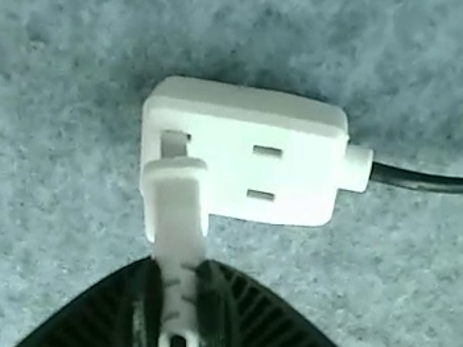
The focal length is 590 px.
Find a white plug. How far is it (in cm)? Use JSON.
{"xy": [278, 157], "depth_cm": 15.2}
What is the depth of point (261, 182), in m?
0.16
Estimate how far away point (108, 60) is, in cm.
15.6
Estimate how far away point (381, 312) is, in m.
0.19
